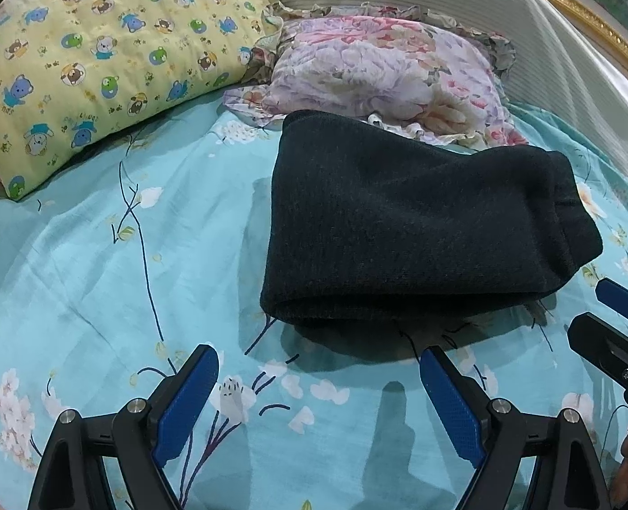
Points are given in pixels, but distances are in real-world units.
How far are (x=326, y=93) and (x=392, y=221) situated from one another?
0.295 m

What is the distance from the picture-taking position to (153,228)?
0.187 m

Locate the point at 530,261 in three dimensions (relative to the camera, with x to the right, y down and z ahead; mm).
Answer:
(124, 2, 124)

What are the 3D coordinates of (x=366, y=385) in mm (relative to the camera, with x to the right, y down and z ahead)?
(26, 64, 123)

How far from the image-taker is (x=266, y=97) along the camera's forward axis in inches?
13.57

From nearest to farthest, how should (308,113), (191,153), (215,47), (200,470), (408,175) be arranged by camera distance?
1. (200,470)
2. (408,175)
3. (308,113)
4. (191,153)
5. (215,47)

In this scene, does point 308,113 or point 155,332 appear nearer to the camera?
point 155,332

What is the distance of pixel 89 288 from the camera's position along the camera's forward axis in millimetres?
144

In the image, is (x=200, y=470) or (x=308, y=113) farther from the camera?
(x=308, y=113)

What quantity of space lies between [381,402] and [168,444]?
97 mm

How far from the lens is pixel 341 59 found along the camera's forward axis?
12.42 inches

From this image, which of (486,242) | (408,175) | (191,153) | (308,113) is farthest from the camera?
(191,153)

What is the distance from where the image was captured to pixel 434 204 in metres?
0.139

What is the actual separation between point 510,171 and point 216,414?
0.229 m

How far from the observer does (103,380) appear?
0.353ft

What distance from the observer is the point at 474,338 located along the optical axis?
0.470ft

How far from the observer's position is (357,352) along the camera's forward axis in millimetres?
136

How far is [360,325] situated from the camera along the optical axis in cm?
14.7

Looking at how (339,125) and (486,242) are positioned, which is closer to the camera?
(486,242)

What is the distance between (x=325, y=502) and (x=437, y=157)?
207 millimetres

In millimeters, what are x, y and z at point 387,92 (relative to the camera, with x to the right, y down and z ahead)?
(96, -218, 315)

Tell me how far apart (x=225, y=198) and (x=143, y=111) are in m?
0.194

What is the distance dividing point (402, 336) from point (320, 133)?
0.134 m
